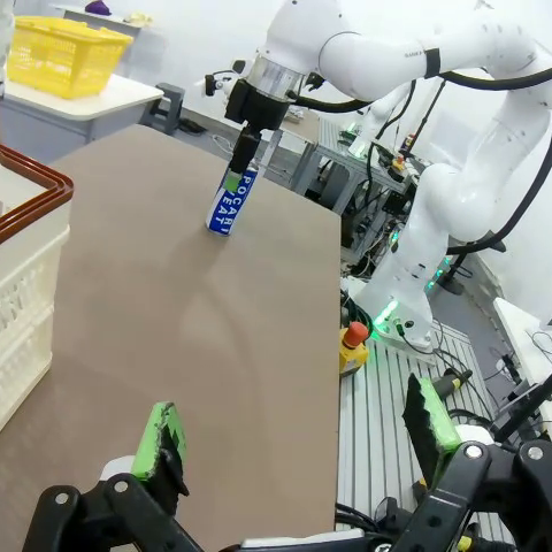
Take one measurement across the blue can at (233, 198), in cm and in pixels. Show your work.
Physical span ≈ 4.9 cm
Opposite edges: (217, 191), (244, 203)
Span in pixels = √((244 − 217)² + (203 − 191)²) = 30 px
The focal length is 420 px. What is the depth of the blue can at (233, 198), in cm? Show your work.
Distance = focal length × physical span ÷ span in pixels = 420 × 4.9 ÷ 30 = 68.6 cm
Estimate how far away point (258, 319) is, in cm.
59.0
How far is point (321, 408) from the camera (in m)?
0.502
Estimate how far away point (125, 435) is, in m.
0.363
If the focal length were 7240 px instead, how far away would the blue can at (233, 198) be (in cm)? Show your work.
Distance = focal length × physical span ÷ span in pixels = 7240 × 4.9 ÷ 30 = 1182.5 cm
